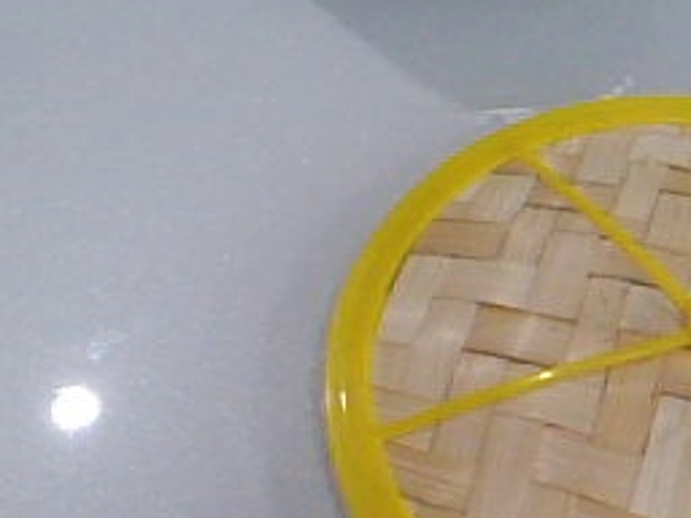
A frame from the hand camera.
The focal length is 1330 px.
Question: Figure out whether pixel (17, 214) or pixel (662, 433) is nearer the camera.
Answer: Pixel (662, 433).

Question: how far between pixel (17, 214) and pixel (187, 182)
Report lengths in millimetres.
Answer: About 57 mm.

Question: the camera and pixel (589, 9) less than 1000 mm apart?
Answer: Yes.

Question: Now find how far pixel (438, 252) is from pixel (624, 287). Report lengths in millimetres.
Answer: About 60 mm.

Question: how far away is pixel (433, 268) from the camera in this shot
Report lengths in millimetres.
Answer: About 406 mm.

